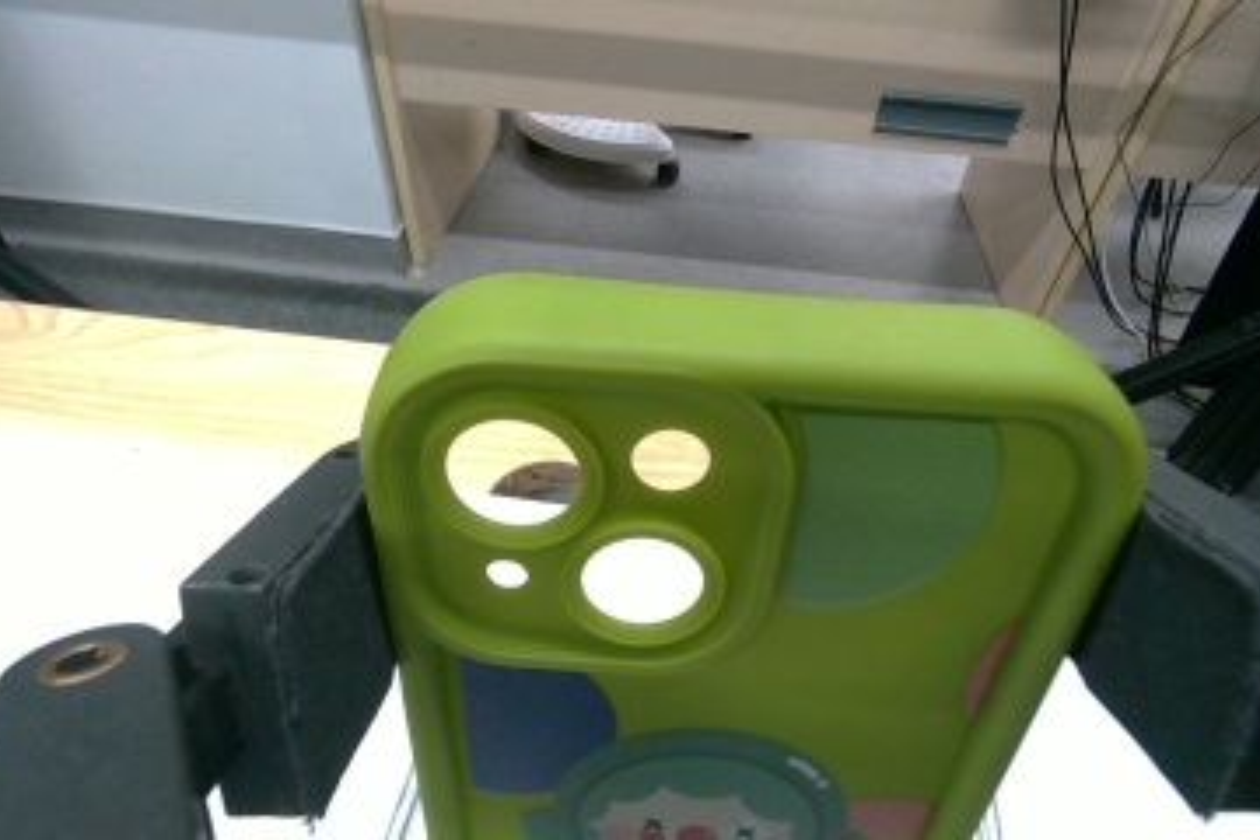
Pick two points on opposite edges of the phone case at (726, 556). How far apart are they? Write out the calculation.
Physical span ≈ 7.4 cm
Endpoints: (379, 556), (1111, 556)
Span in pixels = 1111 - 379 = 732 px
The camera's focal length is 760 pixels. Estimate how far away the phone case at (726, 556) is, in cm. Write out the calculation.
Distance = focal length * physical span / span in pixels = 760 * 7.4 / 732 = 7.7 cm
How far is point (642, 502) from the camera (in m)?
0.075
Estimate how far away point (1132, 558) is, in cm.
7.6
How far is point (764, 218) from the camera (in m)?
1.708
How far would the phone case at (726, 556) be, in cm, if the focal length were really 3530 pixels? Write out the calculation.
Distance = focal length * physical span / span in pixels = 3530 * 7.4 / 732 = 35.7 cm
